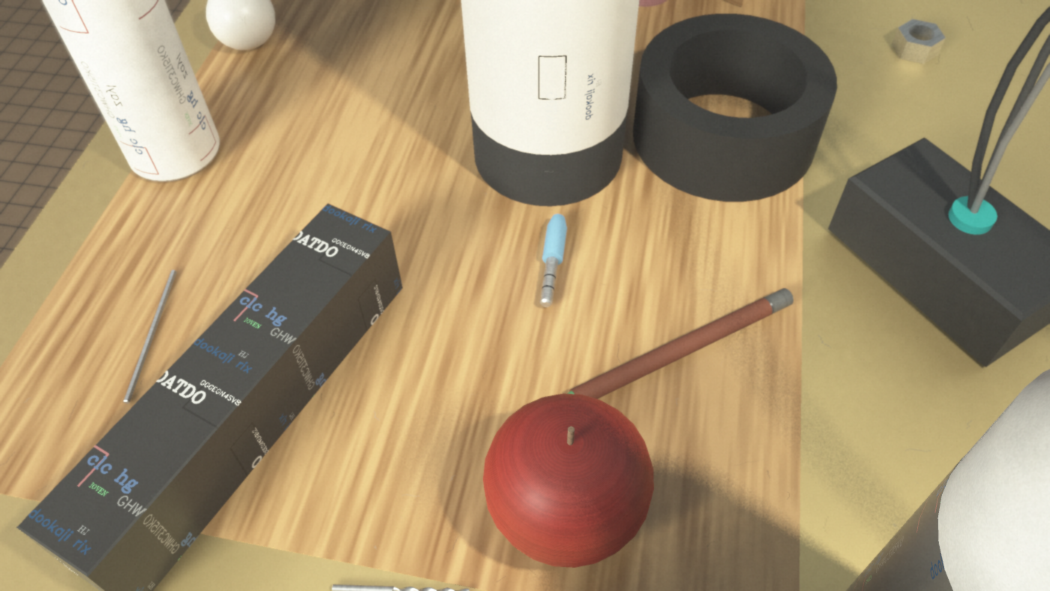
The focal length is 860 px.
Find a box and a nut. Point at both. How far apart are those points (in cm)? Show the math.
Box: pixel (218, 408), depth ≈ 35.5 cm
Nut: pixel (918, 41), depth ≈ 54.6 cm
Difference across the image ≈ 43.1 cm
Depth difference = 54.6 - 35.5 = 19.1 cm
Straight-line distance = √(difference across the image² + depth difference²) = √(43.1² + 19.1²) = 47.1 cm
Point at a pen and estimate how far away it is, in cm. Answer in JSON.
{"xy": [685, 345], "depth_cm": 41.5}
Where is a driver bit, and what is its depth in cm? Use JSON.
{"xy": [149, 337], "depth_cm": 42.9}
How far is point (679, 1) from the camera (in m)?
0.598
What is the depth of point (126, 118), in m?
0.456
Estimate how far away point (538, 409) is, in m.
0.339
